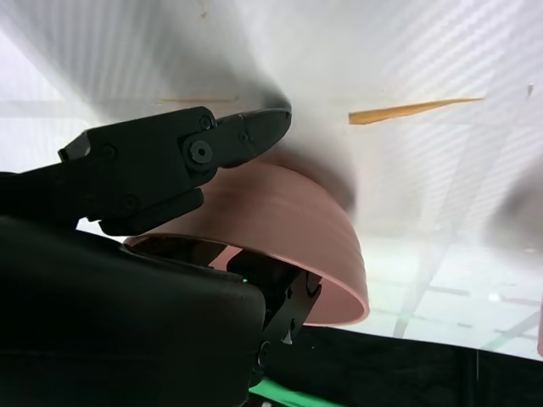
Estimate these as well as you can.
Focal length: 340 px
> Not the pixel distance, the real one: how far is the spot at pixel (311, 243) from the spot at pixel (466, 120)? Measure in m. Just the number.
0.075
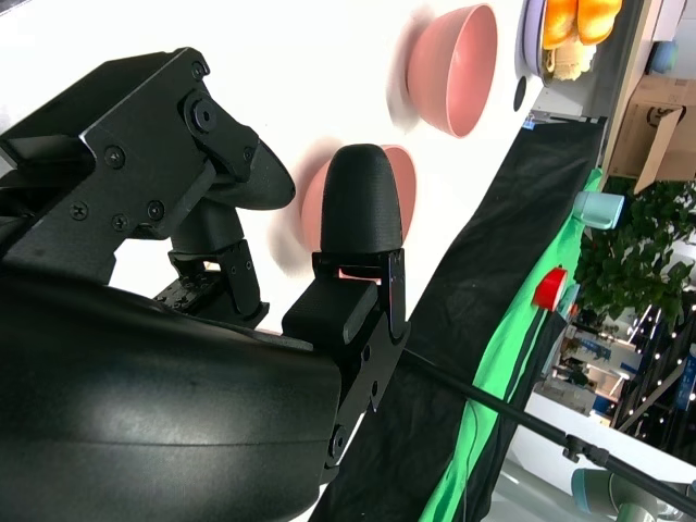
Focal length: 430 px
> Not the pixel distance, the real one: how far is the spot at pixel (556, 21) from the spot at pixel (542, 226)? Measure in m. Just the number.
0.430
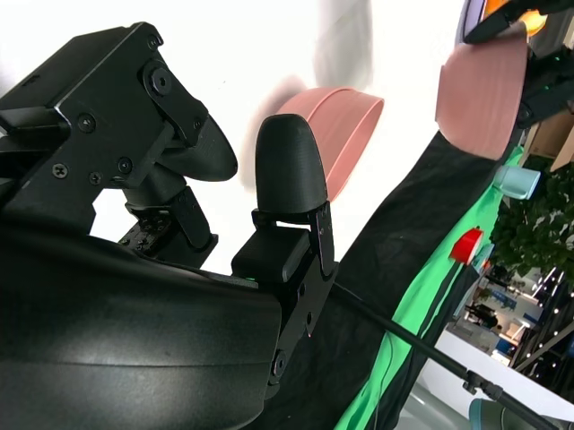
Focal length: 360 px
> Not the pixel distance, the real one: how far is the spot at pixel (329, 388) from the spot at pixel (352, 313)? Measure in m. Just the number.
0.178
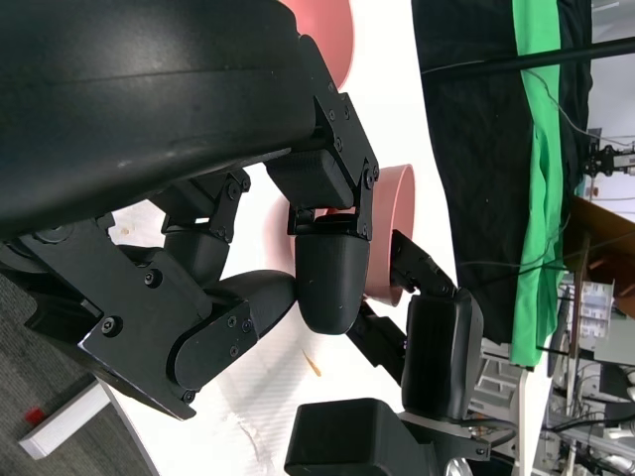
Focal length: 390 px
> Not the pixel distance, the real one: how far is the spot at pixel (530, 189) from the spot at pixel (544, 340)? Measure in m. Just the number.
0.509
